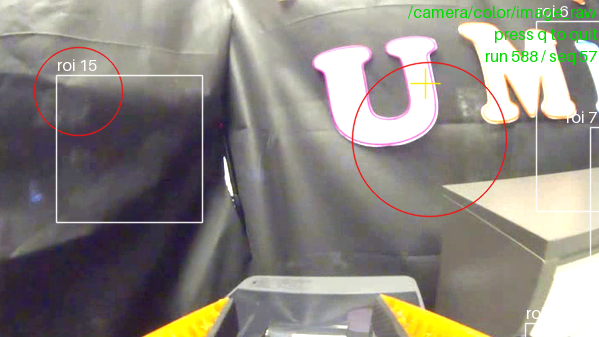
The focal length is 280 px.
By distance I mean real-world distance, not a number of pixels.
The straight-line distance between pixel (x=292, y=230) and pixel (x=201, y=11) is 0.639 meters.
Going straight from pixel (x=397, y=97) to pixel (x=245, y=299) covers 0.526 meters.
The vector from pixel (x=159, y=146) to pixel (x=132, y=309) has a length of 0.356 meters.
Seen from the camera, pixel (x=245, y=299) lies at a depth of 0.470 meters.
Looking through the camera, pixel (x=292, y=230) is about 0.563 meters away.
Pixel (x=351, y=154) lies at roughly 0.524 meters from the camera.
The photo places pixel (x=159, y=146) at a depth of 0.487 meters.
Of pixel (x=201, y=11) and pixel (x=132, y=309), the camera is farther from pixel (x=201, y=11).
